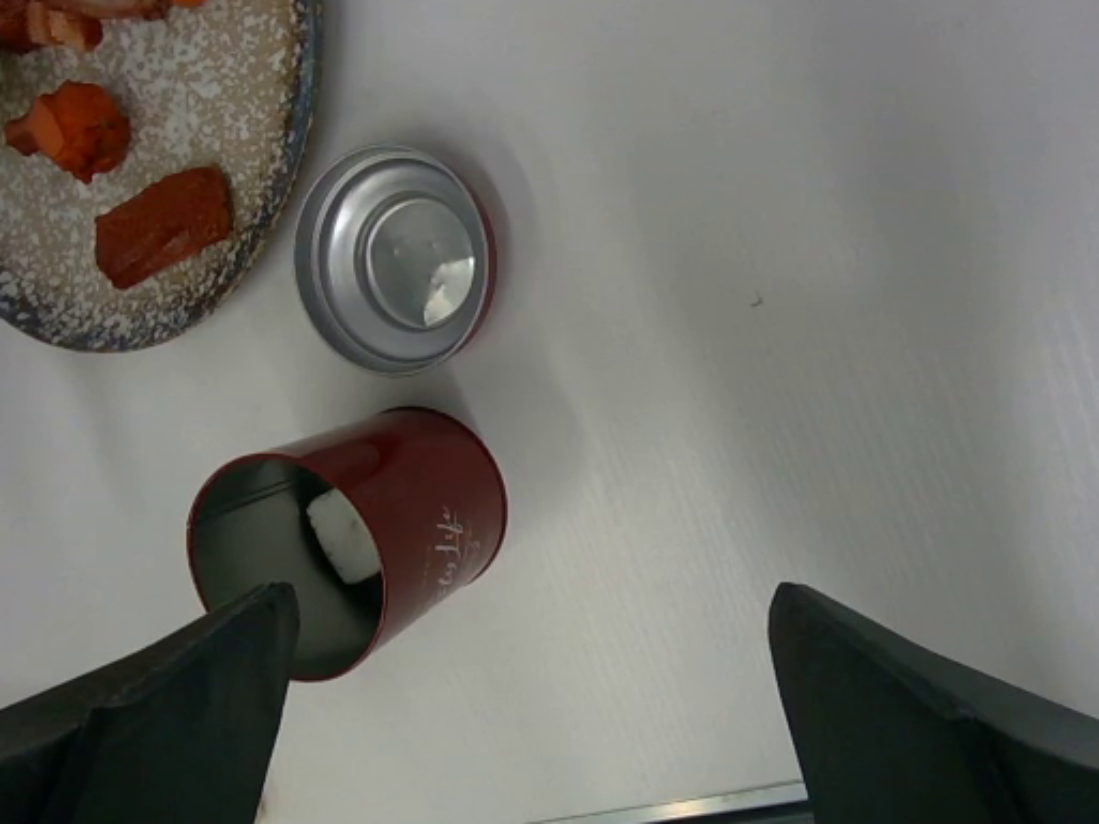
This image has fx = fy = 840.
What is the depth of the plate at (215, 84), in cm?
38.1
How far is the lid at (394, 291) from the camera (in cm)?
32.6
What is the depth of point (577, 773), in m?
0.383
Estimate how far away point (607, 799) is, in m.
0.381
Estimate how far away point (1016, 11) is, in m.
0.256
